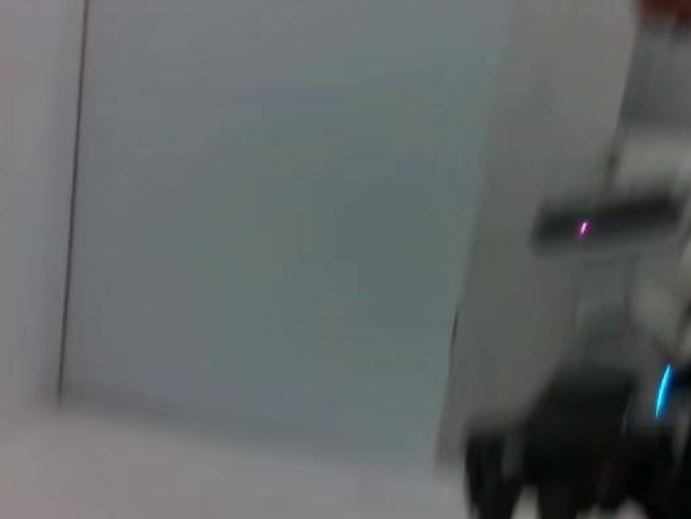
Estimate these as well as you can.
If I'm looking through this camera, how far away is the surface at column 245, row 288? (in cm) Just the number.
76.5

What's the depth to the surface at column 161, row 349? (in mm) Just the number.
785

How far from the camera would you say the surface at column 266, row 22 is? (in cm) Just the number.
71.4

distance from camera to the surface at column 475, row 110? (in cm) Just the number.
71.0

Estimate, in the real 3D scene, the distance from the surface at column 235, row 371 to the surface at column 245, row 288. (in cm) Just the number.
8.6

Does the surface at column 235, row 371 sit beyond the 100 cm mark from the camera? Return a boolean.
False

